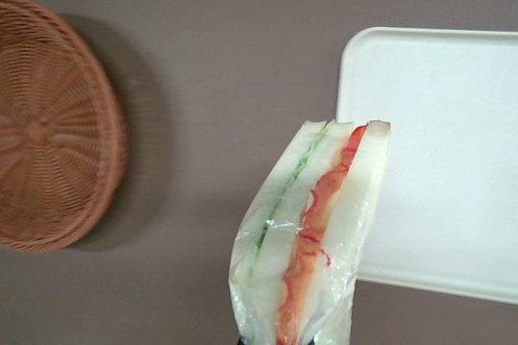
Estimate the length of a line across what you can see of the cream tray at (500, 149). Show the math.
Real size ≈ 27.4 cm
Edge pixels: (473, 297), (481, 31)
Size in the image = √((481 − 473)² + (297 − 31)²) = 266 px
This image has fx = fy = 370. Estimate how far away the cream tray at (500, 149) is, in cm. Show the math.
Depth = focal length × real size / size in the image = 370 × 27.4 / 266 = 38.1 cm
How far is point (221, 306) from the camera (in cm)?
48.2
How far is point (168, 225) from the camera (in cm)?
47.5
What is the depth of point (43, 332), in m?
0.56
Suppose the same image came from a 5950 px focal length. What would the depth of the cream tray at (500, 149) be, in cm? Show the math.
Depth = focal length × real size / size in the image = 5950 × 27.4 / 266 = 612.9 cm
